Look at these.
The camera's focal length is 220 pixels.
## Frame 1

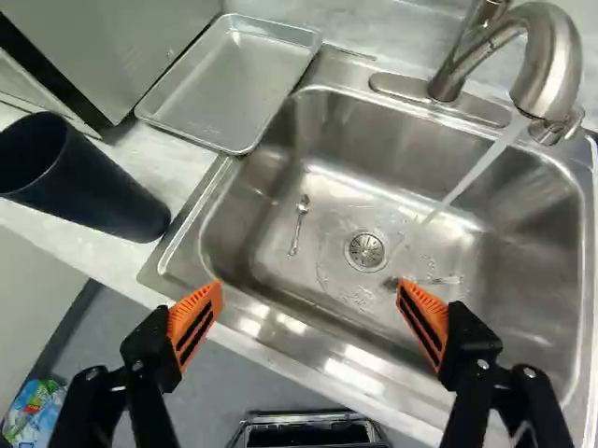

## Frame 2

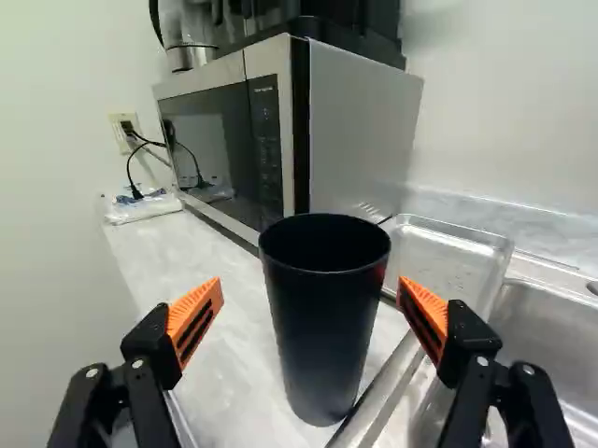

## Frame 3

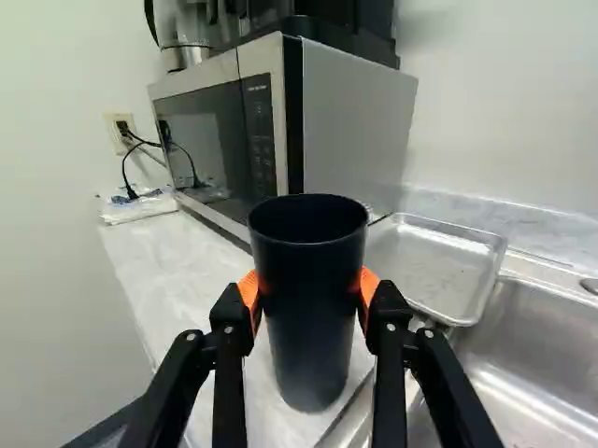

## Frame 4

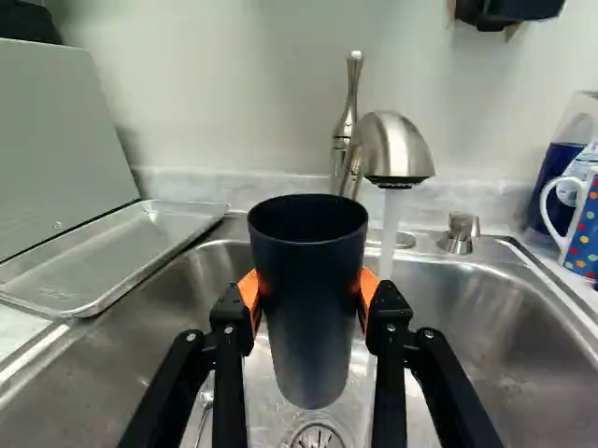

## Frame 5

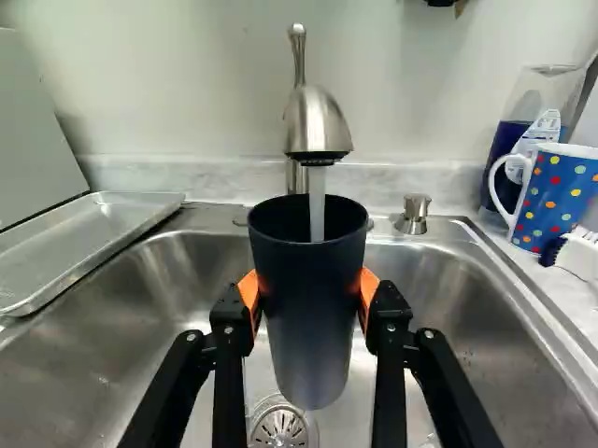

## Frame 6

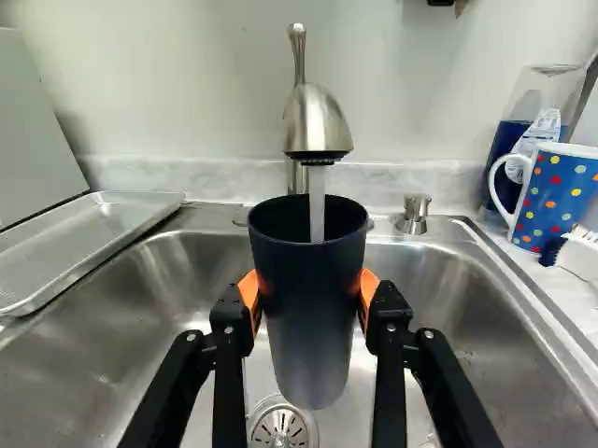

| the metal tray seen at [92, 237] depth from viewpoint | 0.391 m |
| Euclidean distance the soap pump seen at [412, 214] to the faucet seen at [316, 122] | 0.282 m |
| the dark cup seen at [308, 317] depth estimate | 0.134 m |
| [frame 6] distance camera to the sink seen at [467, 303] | 0.321 m |
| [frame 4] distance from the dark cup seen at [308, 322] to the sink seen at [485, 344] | 0.374 m |
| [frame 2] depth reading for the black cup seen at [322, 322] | 0.130 m |
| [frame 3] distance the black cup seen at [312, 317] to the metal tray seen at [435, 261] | 0.387 m |
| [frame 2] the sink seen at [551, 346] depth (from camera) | 0.360 m |
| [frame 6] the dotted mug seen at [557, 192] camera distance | 0.278 m |
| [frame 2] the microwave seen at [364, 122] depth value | 0.354 m |
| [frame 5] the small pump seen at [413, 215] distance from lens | 0.371 m |
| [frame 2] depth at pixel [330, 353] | 0.144 m |
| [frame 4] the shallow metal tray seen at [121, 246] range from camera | 0.409 m |
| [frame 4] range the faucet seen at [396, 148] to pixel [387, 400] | 0.149 m |
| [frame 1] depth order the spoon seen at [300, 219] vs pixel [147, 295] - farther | the spoon seen at [300, 219] |
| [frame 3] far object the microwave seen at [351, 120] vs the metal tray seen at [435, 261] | the metal tray |
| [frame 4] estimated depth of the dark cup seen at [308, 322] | 0.138 m |
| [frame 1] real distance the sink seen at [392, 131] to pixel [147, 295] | 0.516 m |
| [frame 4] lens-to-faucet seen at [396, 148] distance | 0.158 m |
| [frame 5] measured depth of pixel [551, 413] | 0.189 m |
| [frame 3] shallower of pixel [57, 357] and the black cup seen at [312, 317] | the black cup seen at [312, 317] |
